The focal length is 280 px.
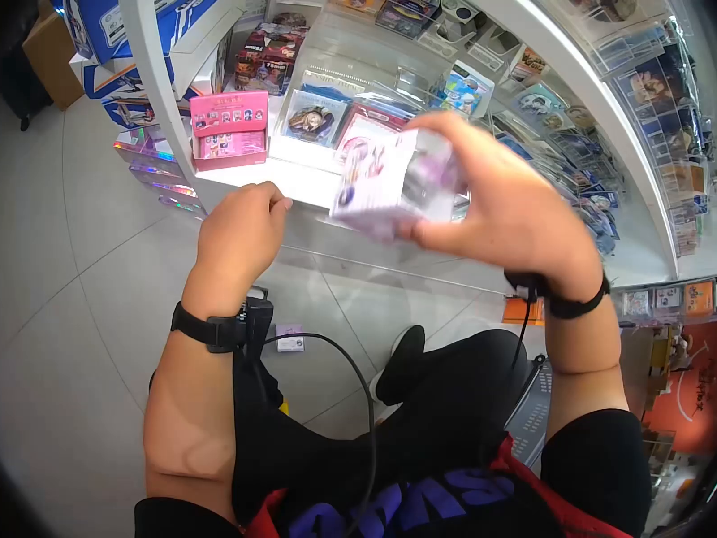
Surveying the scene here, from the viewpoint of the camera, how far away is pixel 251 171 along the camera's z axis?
1.268ft

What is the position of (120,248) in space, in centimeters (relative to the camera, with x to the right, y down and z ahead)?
(-77.7, -5.6, 64.5)

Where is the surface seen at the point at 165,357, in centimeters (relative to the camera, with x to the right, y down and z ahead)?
(-19.2, 9.0, 21.5)

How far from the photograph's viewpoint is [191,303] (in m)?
0.226

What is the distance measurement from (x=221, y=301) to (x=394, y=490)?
10.58 inches

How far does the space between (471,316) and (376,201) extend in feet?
3.359

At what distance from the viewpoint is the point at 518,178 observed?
0.161 metres

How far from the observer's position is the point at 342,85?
353mm

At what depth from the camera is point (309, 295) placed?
85.7 centimetres

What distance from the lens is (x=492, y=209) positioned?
17.0 centimetres

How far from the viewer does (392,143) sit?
0.702 feet

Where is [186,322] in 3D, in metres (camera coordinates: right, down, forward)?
(-0.163, 0.052, 0.221)

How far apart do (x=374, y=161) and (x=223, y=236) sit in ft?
0.523

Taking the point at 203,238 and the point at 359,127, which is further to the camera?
the point at 359,127

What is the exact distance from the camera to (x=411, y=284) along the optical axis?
98.7 centimetres

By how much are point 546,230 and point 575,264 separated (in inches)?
1.64

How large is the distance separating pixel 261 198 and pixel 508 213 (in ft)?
0.775

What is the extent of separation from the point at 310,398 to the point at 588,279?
80.6cm

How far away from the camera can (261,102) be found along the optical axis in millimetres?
304

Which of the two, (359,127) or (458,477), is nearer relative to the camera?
(458,477)
